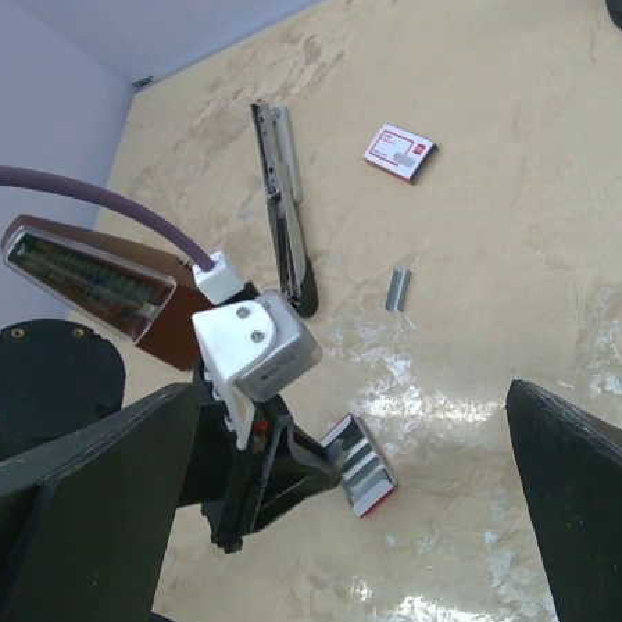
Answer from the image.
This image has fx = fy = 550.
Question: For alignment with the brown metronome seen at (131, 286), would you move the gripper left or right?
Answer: left

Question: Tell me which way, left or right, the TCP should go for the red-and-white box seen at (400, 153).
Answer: right

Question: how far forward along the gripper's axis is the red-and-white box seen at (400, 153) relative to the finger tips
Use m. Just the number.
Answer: 0.355

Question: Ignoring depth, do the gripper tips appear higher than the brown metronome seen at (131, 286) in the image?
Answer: no

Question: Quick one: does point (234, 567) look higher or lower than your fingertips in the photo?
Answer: lower

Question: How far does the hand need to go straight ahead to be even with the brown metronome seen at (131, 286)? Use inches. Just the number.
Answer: 10.9

